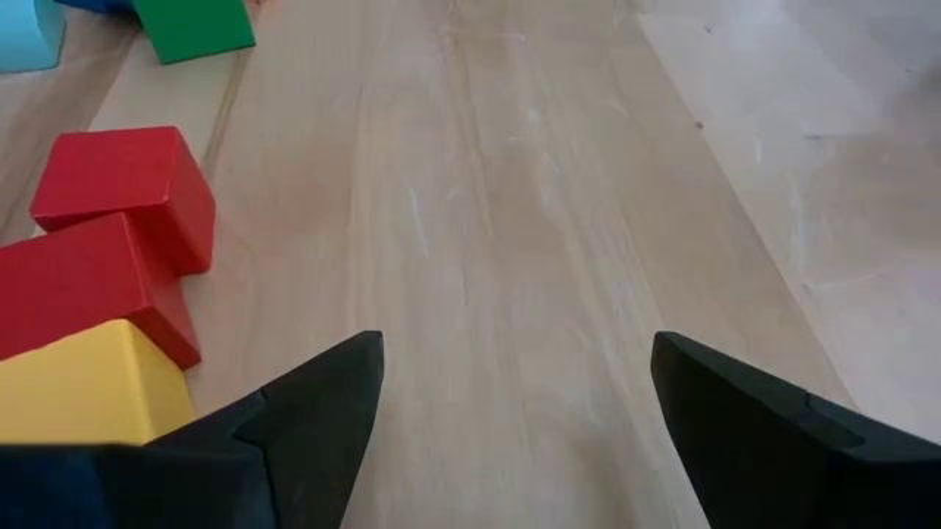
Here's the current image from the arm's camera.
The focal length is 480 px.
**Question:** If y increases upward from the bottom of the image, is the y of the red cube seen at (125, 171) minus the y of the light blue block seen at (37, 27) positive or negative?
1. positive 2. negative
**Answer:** 2. negative

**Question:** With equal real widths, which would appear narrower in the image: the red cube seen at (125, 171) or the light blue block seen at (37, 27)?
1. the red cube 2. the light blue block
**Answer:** 2. the light blue block

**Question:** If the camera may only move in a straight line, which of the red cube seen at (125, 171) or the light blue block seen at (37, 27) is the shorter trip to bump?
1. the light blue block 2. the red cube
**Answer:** 2. the red cube

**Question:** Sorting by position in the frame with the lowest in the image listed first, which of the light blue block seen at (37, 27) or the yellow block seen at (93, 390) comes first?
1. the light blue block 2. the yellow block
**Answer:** 2. the yellow block

